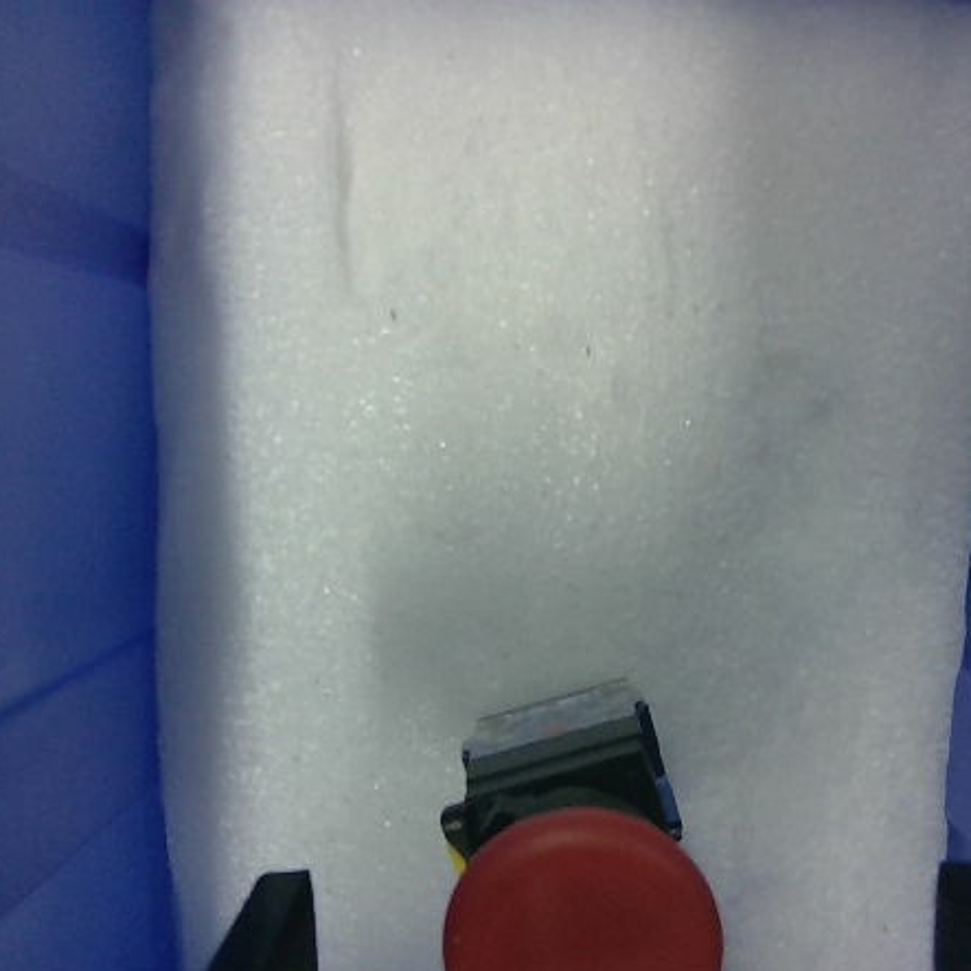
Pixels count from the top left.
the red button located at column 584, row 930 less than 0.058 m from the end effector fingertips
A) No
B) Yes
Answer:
B
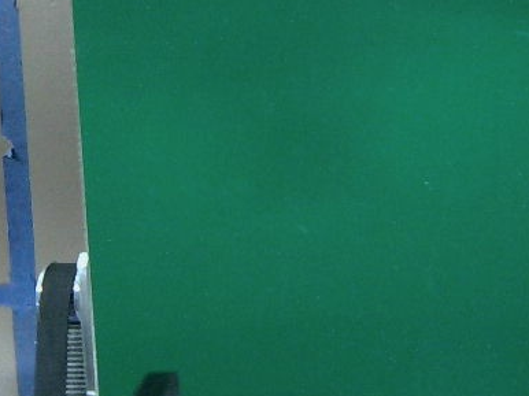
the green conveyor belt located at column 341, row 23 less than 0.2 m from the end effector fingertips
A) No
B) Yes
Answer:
B
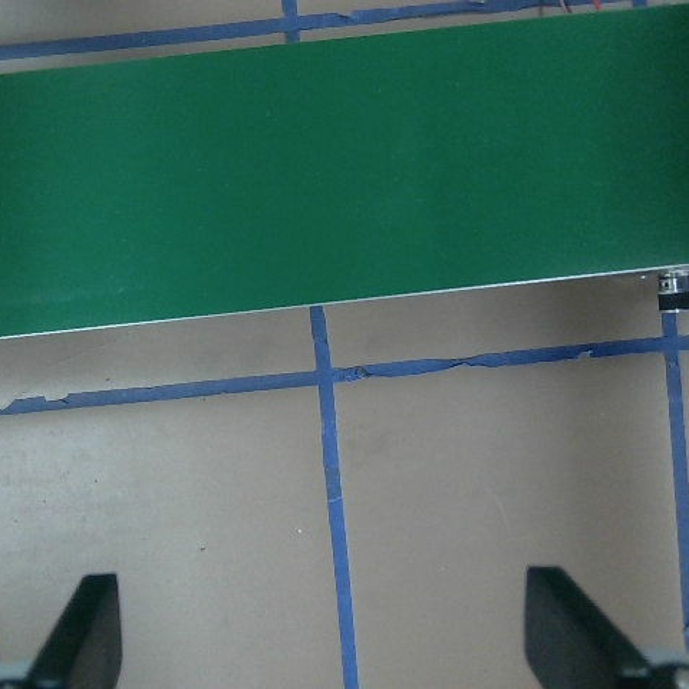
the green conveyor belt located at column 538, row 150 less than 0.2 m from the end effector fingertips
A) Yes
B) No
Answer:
B
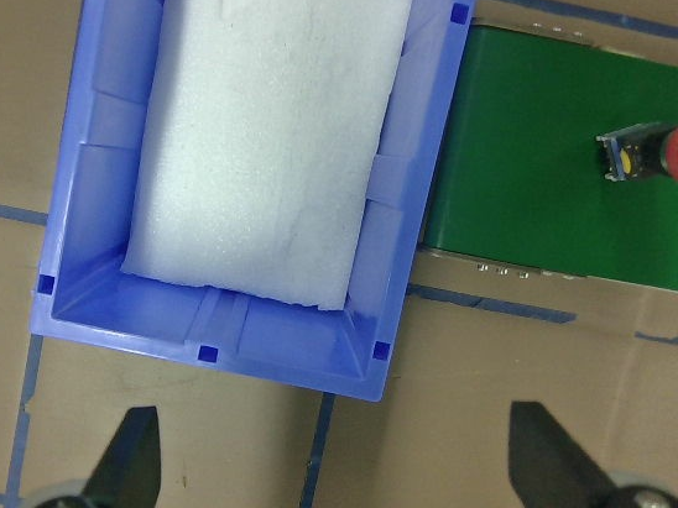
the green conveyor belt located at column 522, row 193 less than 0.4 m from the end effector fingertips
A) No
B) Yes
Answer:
B
